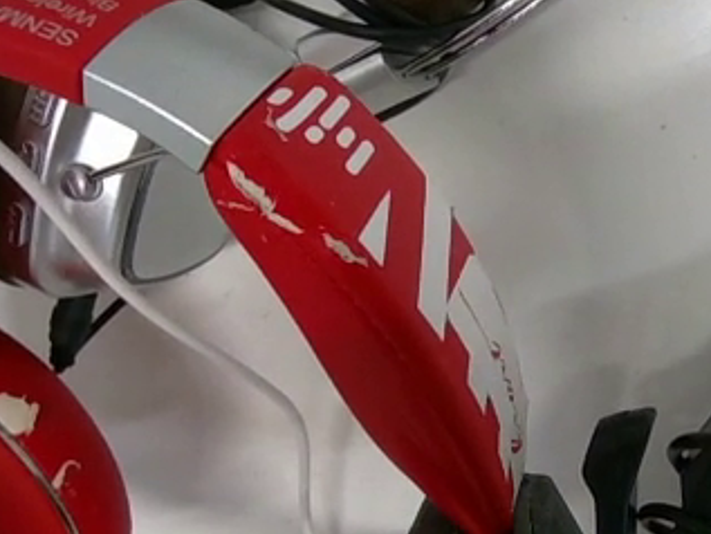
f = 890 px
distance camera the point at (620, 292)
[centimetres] ~20.3cm
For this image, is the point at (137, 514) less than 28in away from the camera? yes
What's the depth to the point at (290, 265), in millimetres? ~98mm
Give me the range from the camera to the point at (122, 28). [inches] ~3.9in
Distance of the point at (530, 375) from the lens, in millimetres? ~220mm
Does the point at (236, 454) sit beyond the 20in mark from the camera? no
